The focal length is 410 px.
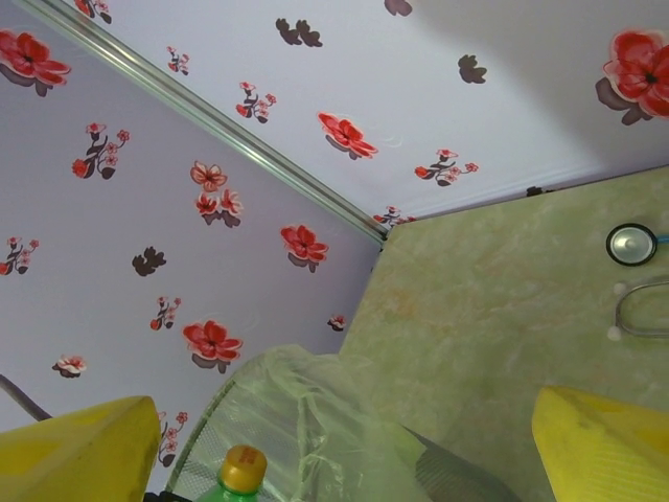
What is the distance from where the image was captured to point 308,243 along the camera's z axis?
2.943 feet

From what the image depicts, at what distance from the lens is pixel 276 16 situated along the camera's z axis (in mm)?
531

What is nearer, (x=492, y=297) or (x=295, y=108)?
(x=492, y=297)

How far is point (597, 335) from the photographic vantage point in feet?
1.394

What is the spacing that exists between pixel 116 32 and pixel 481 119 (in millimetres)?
640

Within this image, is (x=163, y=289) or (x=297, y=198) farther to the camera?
(x=297, y=198)

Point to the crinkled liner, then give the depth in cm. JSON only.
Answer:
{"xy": [303, 414], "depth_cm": 26.0}

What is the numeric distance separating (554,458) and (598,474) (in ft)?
0.049

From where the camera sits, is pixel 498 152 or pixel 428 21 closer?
pixel 428 21

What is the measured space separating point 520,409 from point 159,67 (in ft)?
2.633

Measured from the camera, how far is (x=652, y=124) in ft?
1.443

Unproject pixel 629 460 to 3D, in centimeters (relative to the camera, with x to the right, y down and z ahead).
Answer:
(4.6, 3.3, 6.3)

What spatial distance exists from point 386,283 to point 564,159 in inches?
15.32

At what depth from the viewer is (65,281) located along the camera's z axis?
673 mm

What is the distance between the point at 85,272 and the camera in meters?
0.689

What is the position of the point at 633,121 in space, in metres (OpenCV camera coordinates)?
(0.329, -0.144, 0.446)

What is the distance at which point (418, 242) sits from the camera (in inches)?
31.22

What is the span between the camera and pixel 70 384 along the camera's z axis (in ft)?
2.174
